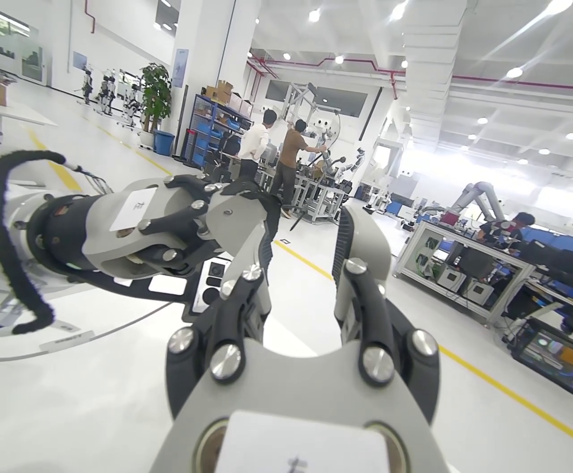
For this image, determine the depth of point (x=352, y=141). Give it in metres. Roughly 5.858m.
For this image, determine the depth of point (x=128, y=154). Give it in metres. Roughly 3.644m.
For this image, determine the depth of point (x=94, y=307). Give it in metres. Roughly 0.378m.
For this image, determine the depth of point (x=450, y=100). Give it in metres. Roughly 4.622m.
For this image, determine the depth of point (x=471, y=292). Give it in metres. Roughly 2.558m.
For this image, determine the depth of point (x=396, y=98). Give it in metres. Roughly 5.320m.
